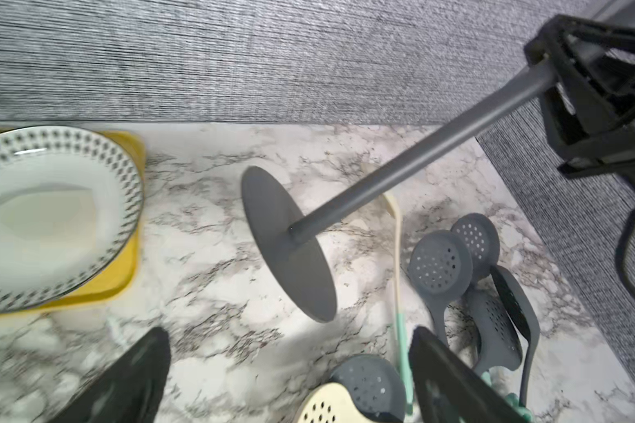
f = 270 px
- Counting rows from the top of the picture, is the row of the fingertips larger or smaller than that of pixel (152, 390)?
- smaller
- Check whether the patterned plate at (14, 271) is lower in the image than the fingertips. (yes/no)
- no
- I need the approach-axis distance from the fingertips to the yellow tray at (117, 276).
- ~17 cm
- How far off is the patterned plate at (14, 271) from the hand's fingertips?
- ~33 cm
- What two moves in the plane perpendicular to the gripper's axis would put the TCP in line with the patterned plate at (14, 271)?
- 27 cm left, then 11 cm down
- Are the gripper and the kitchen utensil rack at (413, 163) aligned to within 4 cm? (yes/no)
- no
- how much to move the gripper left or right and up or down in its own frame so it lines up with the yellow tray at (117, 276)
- 19 cm left, then 14 cm down
